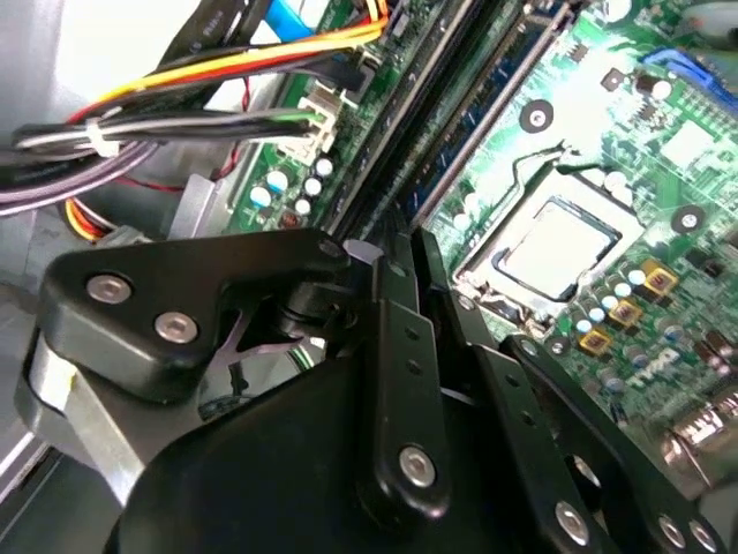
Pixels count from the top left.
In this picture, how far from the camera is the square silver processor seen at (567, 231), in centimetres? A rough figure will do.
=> Approximately 18 centimetres.
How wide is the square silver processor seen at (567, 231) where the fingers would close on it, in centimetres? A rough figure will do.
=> That'd be about 5 centimetres.
